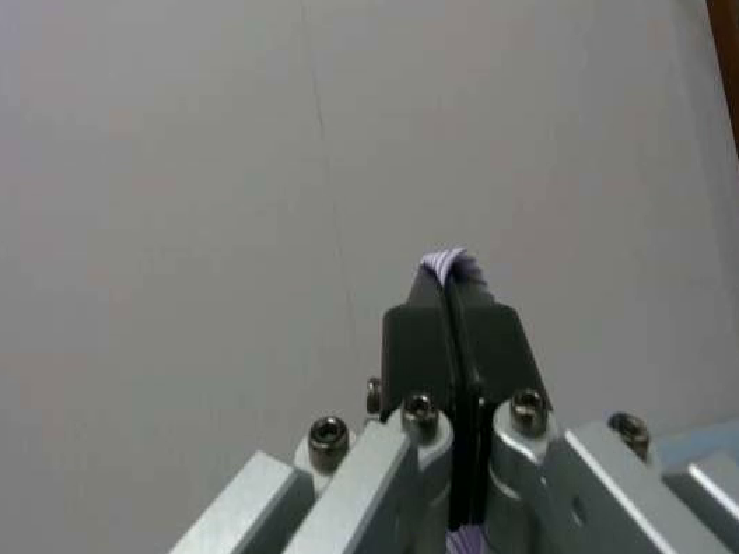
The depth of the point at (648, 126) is 32.8in.
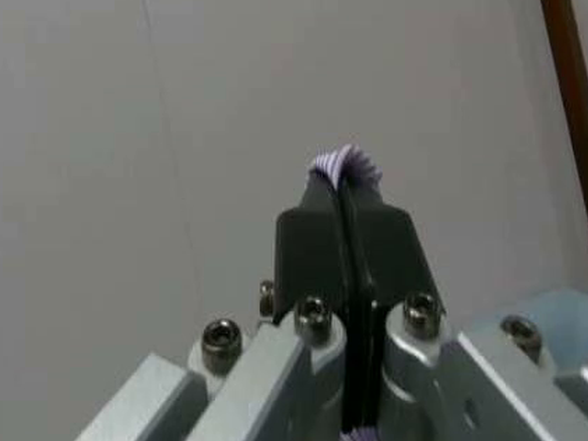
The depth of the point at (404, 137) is 32.6in.
